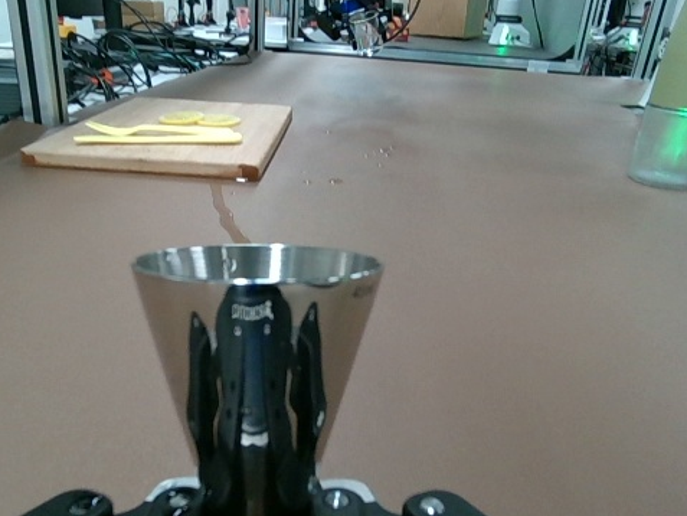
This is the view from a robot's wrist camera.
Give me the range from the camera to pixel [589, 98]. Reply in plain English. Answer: Looks like 126.5 cm.
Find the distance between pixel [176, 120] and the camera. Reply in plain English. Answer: Approximately 66.3 cm.
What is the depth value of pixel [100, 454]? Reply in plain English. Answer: It's 21.5 cm away.
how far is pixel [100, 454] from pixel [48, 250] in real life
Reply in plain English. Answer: 20.7 cm or so.
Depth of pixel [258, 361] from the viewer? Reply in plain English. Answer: Roughly 10.0 cm from the viewpoint.
